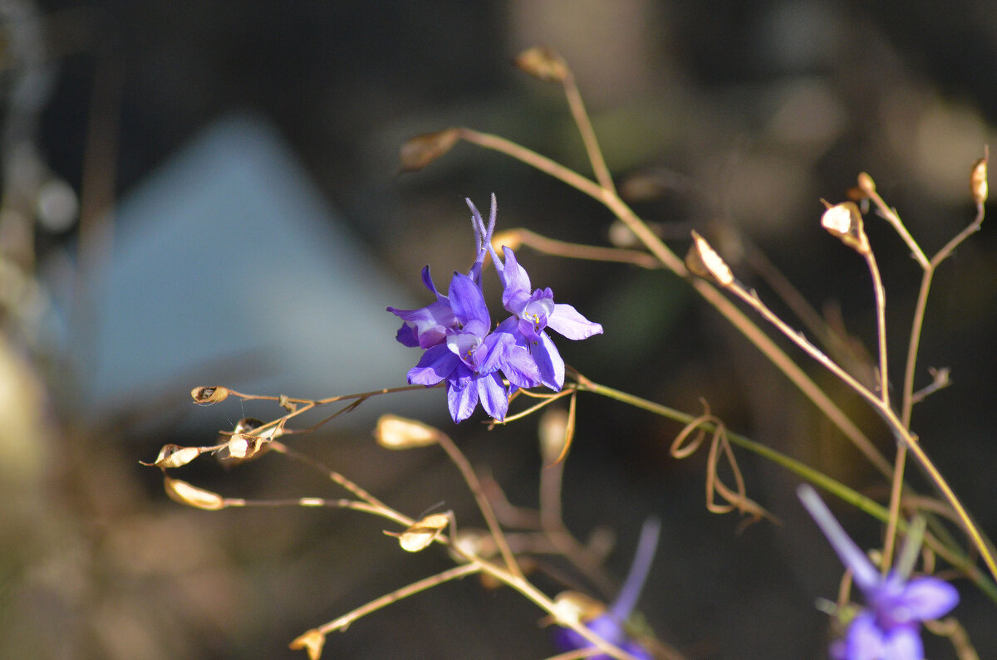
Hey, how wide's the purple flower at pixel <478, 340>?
0.022 m
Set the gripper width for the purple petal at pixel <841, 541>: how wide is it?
0.003 m
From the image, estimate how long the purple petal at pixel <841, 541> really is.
0.018 m
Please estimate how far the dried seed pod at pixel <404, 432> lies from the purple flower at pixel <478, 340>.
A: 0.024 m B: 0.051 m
A
